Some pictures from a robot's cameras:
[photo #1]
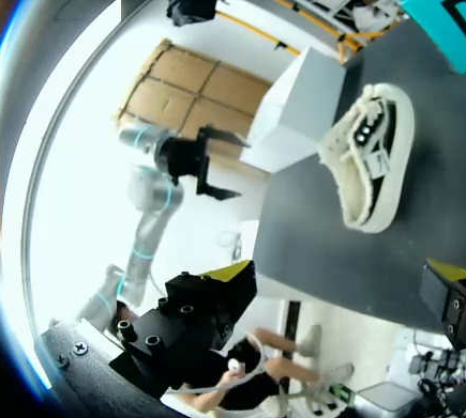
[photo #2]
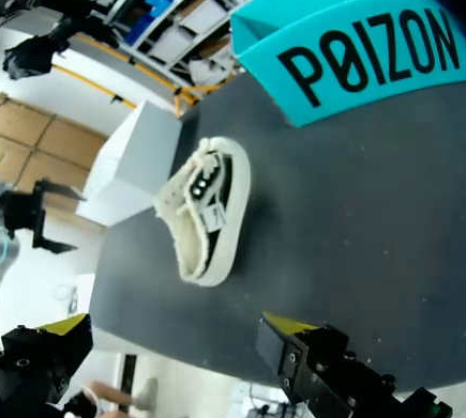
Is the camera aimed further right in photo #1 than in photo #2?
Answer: No.
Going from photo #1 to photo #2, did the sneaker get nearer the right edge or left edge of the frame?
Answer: Left edge.
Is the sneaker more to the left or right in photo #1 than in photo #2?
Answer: Right.
